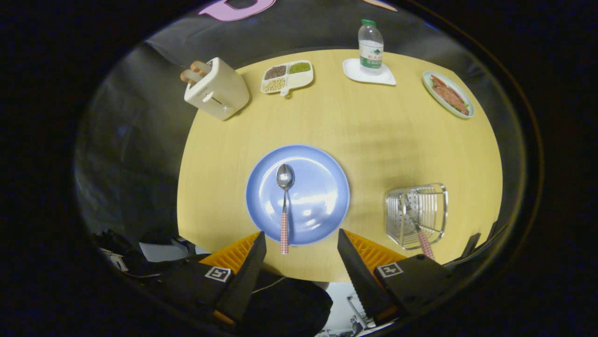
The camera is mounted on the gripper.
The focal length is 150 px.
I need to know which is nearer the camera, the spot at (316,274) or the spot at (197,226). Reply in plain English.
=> The spot at (316,274) is closer to the camera.
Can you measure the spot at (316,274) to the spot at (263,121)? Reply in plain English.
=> Roughly 43 cm.
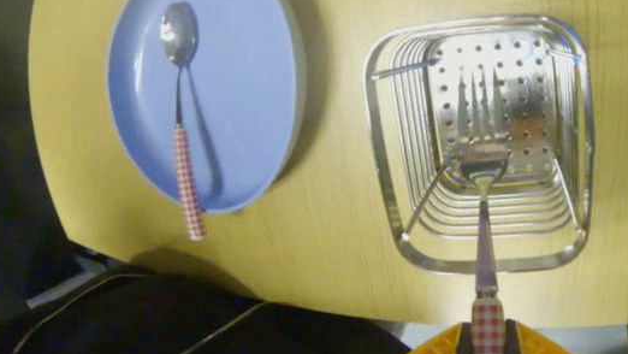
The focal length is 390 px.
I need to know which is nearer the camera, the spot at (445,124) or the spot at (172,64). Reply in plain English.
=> The spot at (445,124) is closer to the camera.
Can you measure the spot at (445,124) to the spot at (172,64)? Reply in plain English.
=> Roughly 23 cm.
